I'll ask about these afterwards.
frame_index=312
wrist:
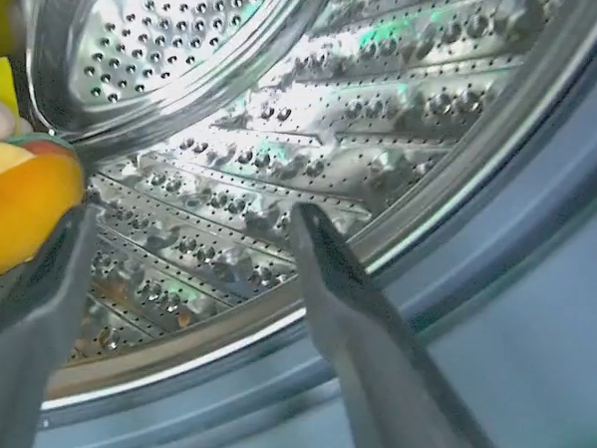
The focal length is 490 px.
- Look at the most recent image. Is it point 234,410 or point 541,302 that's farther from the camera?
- point 234,410
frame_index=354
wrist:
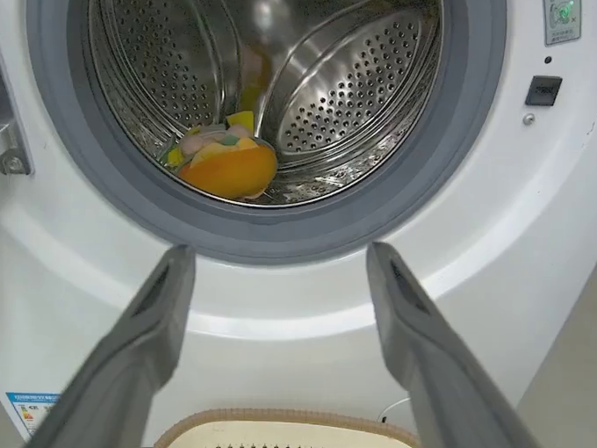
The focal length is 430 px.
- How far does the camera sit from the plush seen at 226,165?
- 559 mm
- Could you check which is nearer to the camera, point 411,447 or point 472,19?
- point 472,19
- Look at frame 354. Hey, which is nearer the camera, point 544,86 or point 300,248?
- point 544,86
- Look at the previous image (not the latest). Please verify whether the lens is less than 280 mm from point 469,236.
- yes
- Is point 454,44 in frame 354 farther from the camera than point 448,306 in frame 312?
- yes
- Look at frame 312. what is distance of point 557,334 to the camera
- 149 mm
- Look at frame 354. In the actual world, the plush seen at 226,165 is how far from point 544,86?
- 367 mm
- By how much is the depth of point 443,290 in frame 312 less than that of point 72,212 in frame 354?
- 196 mm
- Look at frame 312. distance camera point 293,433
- 175 mm
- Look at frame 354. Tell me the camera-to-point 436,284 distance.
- 405 mm
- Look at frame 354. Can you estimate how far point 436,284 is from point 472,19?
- 227 mm
